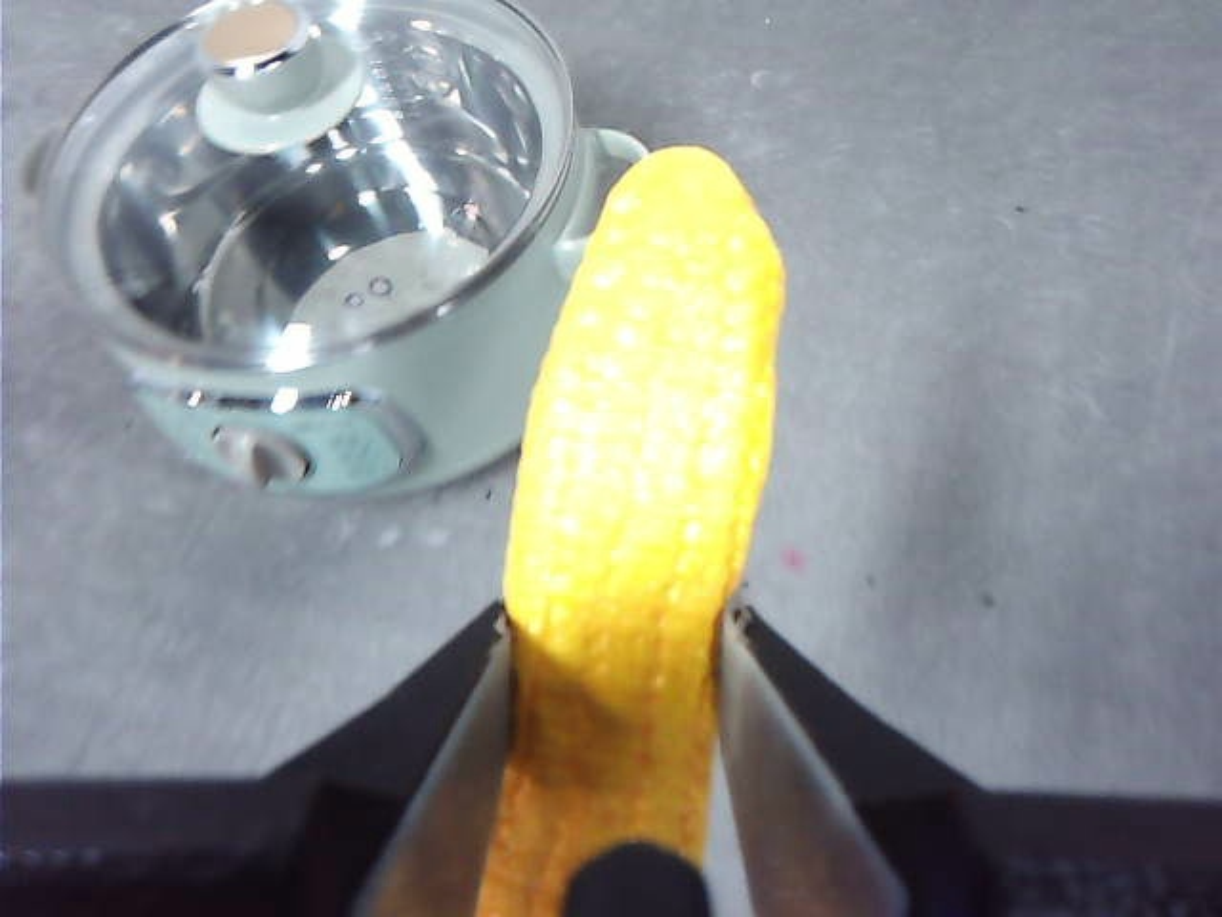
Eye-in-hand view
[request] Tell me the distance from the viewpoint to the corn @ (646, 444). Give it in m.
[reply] 0.115 meters
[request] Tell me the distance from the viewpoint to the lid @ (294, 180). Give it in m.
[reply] 0.463 meters
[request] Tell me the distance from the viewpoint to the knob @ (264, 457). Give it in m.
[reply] 0.371 meters
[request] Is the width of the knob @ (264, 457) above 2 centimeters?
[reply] yes
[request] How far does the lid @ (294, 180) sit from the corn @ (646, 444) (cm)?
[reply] 41.8 centimeters
